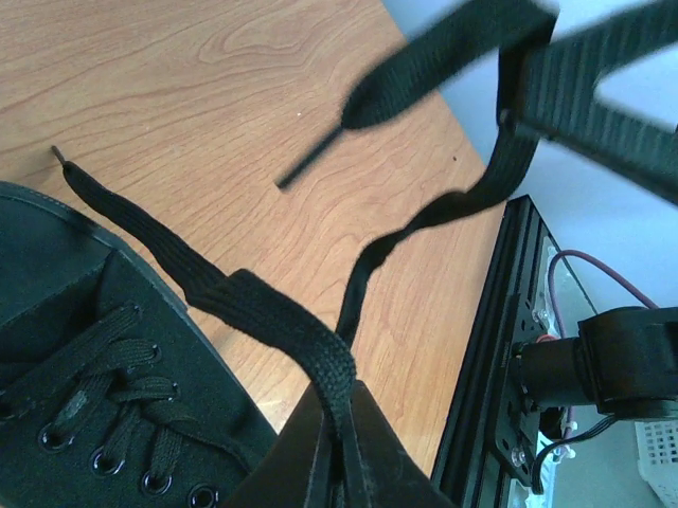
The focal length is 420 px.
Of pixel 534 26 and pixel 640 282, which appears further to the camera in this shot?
pixel 640 282

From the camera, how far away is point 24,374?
0.121m

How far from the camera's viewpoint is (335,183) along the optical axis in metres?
0.323

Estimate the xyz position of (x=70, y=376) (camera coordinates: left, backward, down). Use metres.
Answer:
(0.081, -0.126, 0.037)

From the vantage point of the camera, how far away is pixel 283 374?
236 mm

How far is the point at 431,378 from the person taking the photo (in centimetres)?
33.1

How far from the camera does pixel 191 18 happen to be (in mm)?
273

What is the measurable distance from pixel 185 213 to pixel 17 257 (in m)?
0.101

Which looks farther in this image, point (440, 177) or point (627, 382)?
point (440, 177)

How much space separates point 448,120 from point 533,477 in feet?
1.318

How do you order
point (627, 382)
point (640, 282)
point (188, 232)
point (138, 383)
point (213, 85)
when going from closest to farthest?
1. point (138, 383)
2. point (188, 232)
3. point (213, 85)
4. point (627, 382)
5. point (640, 282)

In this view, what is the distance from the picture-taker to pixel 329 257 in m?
0.292

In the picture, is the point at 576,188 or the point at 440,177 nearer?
the point at 440,177

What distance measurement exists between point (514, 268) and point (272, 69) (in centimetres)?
36.8

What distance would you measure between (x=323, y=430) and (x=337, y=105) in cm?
33.2

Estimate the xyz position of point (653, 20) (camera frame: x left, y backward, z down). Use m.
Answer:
(-0.063, -0.081, -0.046)

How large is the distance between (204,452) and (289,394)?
9.5 centimetres

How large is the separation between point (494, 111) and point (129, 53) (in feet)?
1.615

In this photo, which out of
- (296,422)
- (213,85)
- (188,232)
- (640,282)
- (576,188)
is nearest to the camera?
(296,422)

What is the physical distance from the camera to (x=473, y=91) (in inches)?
22.65

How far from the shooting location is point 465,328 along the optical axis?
39.2cm

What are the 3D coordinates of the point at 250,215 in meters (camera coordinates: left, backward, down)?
(0.052, -0.255, -0.025)

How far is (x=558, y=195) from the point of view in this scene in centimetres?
61.4
